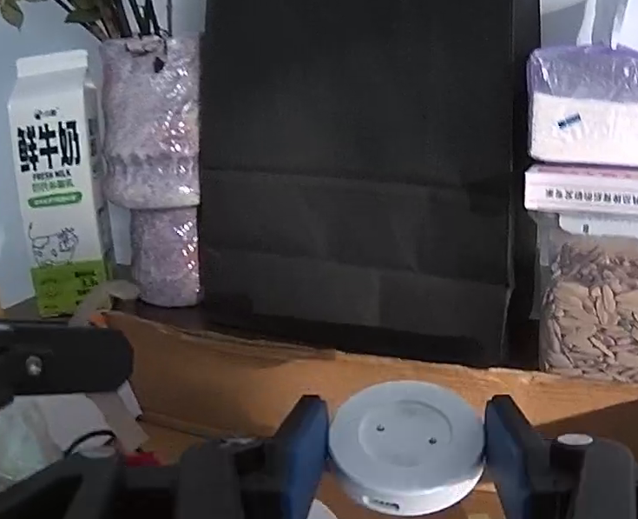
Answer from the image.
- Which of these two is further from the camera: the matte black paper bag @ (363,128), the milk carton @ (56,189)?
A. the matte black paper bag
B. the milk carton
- B
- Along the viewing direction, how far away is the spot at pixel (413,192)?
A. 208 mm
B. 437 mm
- B
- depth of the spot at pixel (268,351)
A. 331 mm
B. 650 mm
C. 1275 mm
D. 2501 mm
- A
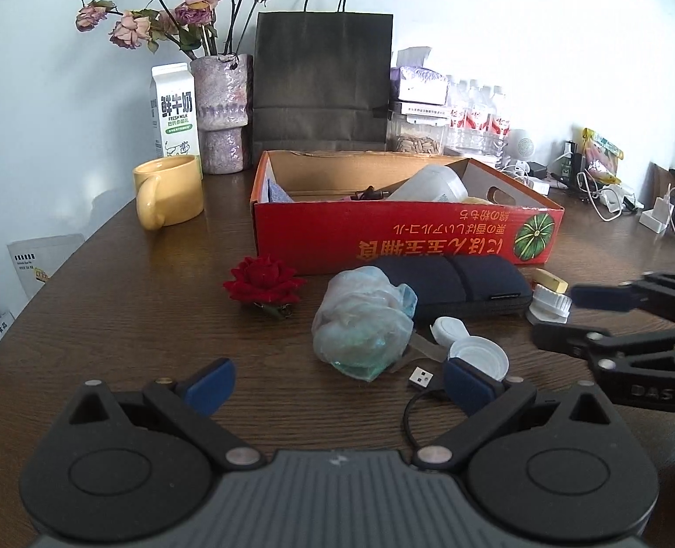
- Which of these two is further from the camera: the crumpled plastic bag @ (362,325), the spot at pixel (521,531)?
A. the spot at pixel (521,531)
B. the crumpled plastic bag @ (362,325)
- B
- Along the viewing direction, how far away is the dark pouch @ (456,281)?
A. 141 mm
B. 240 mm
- B
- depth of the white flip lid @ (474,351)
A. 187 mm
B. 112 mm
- A
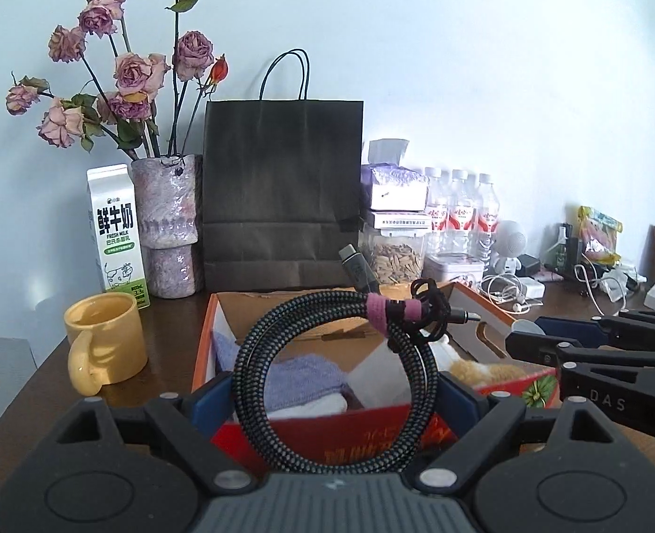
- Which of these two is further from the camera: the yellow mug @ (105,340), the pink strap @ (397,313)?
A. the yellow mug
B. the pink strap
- A
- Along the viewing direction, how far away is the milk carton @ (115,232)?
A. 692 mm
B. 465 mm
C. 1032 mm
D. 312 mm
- B
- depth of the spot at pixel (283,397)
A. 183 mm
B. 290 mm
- B
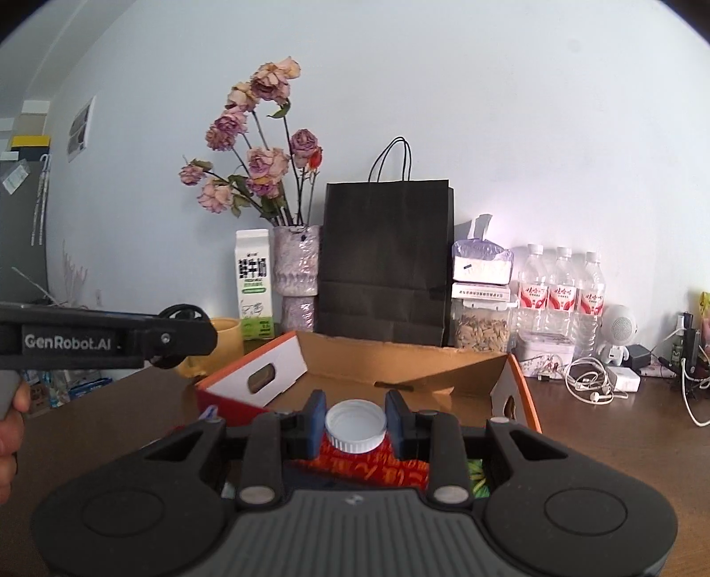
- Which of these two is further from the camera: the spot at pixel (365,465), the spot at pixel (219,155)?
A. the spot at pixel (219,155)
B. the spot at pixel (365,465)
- A
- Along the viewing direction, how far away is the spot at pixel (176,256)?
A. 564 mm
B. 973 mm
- B
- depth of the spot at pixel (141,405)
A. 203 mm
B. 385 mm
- B
